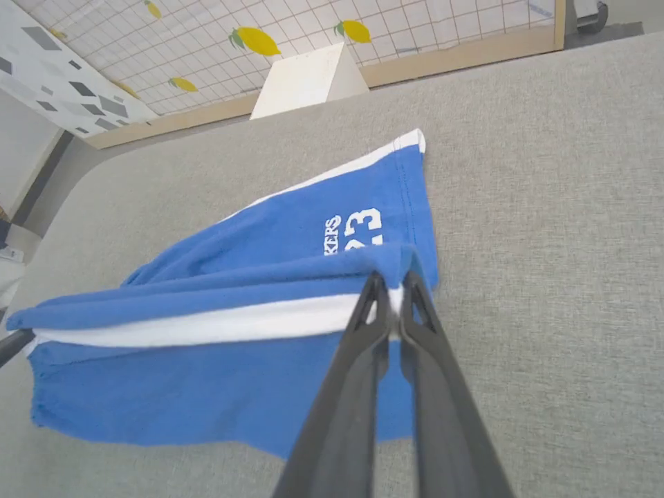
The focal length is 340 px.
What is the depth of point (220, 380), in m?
0.226
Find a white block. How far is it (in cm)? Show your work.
Position in the image: (312, 78)
Edges: (260, 90), (357, 66)
Apparent size = √((357 − 260)² + (90 − 66)²) = 100 px
Real size ≈ 25.2 cm
Distance from the camera = focal length × real size / apparent size = 340 × 25.2 / 100 = 85.7 cm
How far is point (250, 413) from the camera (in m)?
0.216
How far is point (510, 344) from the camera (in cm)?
19.3
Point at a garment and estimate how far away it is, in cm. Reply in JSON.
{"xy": [180, 358], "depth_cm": 23.4}
